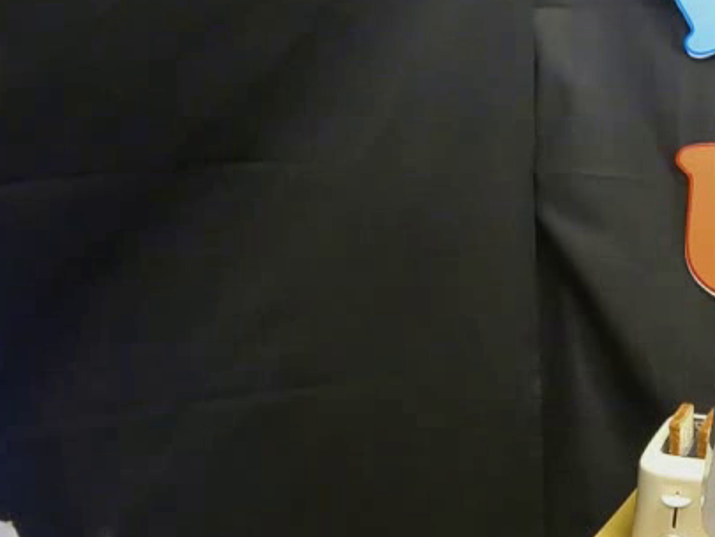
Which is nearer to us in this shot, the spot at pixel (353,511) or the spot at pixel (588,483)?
the spot at pixel (353,511)
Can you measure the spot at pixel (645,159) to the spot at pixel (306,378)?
approx. 69.1 cm
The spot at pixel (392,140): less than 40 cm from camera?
no
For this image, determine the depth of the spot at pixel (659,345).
approx. 84.9 cm
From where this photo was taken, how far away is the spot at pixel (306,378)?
approx. 78.4 cm
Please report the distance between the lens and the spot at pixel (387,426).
approx. 84.3 cm
